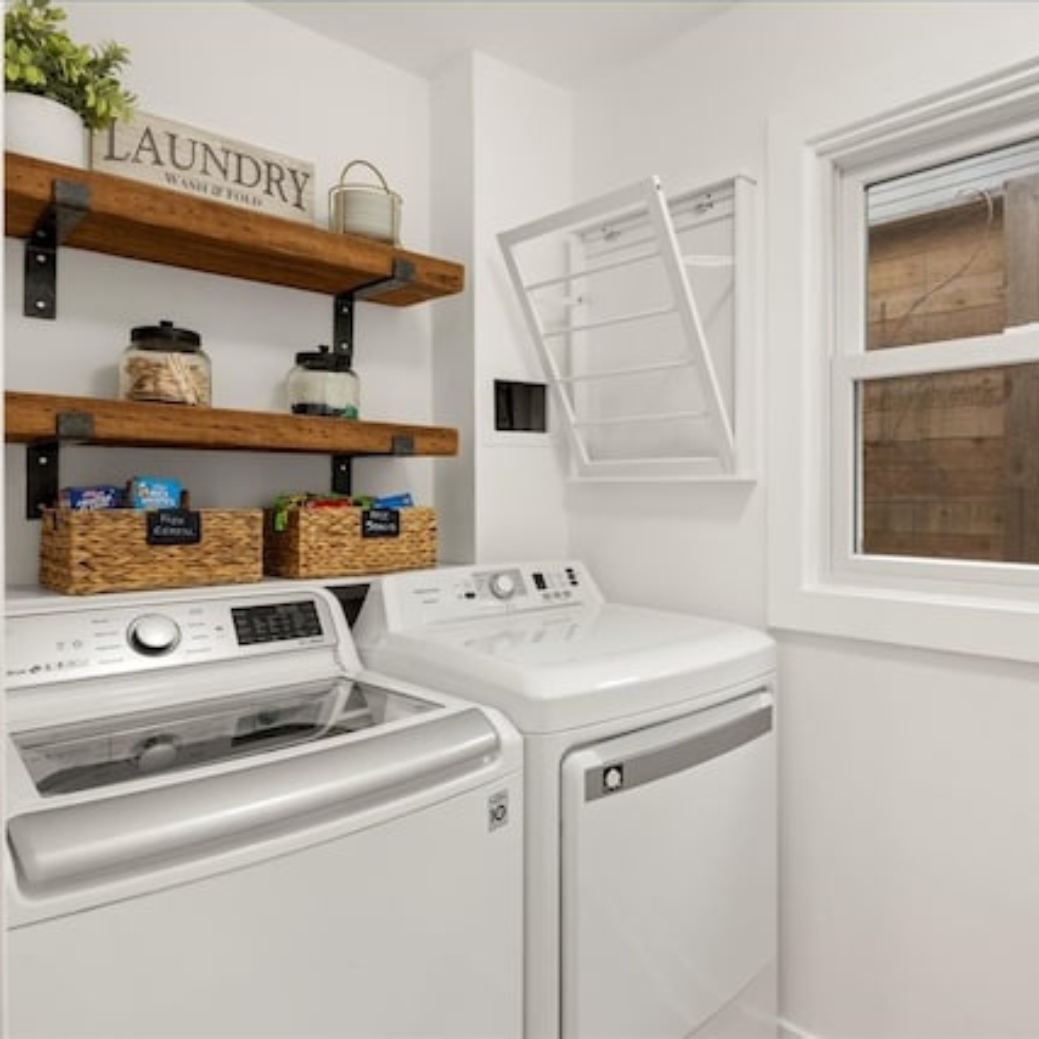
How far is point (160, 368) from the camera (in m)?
1.701
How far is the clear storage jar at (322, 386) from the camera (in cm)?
198.7
